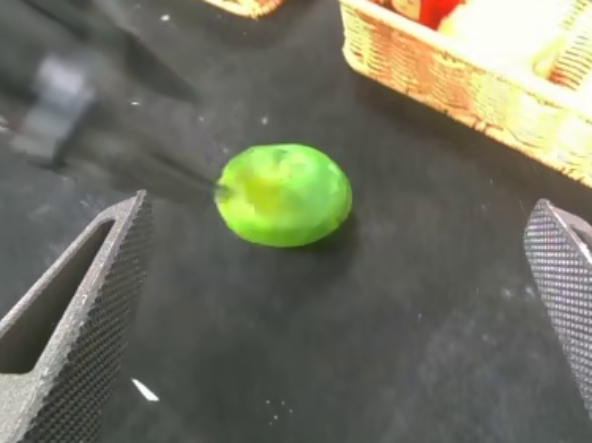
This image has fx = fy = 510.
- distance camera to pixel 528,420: 273 mm
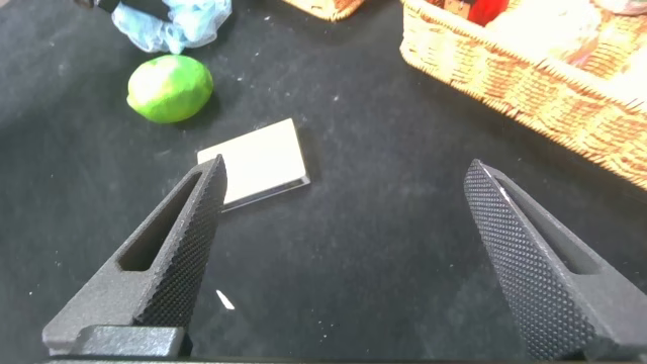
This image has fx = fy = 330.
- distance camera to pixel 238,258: 280 mm
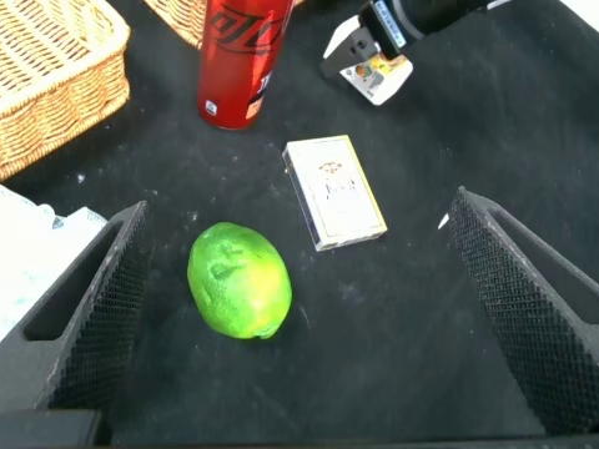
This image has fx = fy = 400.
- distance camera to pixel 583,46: 603 mm
